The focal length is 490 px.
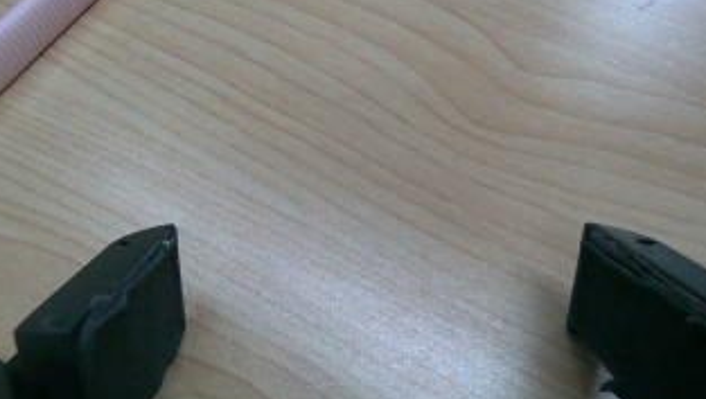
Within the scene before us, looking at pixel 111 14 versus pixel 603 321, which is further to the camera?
pixel 111 14

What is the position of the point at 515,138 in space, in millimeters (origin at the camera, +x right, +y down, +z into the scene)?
(42, -16, 131)

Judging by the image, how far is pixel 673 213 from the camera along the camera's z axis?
0.12 metres

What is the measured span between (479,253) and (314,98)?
0.200ft

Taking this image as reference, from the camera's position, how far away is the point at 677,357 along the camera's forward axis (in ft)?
0.22

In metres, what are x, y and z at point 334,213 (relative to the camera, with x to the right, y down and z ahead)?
(-0.004, 0.003, 0.118)

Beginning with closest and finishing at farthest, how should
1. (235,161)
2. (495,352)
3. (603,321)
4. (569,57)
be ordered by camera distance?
(603,321) < (495,352) < (235,161) < (569,57)

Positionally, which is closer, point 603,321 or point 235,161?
point 603,321

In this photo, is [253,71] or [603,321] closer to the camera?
[603,321]

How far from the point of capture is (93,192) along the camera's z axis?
0.12 meters

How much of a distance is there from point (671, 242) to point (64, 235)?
14.3 centimetres

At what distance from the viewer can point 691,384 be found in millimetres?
65

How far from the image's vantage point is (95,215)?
0.381 ft

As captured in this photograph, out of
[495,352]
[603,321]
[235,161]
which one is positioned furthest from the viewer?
[235,161]

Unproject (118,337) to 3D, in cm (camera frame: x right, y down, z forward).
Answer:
(-3.2, 1.9, 6.4)

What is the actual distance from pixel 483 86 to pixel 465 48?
0.01 m

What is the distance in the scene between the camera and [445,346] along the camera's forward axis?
0.336ft

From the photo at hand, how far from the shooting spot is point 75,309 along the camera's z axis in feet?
0.20

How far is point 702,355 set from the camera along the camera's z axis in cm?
6.3

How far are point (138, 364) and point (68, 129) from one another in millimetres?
86

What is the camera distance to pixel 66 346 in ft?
0.18

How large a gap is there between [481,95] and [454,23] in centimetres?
2.9

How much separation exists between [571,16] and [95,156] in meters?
0.14
